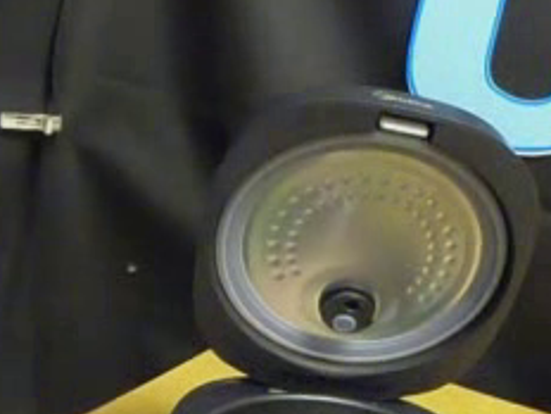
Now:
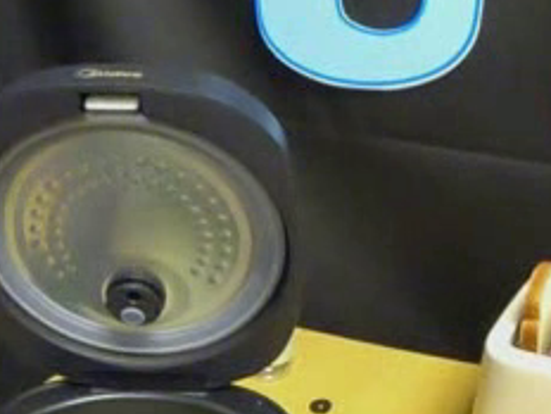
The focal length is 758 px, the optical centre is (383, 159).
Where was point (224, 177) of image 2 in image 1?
[474, 208]
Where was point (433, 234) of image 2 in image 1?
[531, 290]
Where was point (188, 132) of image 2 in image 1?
[458, 163]
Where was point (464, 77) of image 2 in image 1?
out of view
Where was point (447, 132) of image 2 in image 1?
out of view
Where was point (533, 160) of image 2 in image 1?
out of view
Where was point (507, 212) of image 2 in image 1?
out of view
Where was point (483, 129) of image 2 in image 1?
out of view
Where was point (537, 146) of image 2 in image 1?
out of view
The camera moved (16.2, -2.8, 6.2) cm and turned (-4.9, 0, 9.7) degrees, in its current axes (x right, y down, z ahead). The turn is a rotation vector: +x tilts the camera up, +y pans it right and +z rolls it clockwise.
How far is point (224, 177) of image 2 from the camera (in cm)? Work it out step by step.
Match in image 1: (474, 208)
Lens distortion: too large to triangulate
Depth by eye: about 45.9 cm
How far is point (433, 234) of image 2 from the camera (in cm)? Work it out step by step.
Match in image 1: (531, 290)
Lens distortion: too large to triangulate
Depth by eye: about 95.2 cm
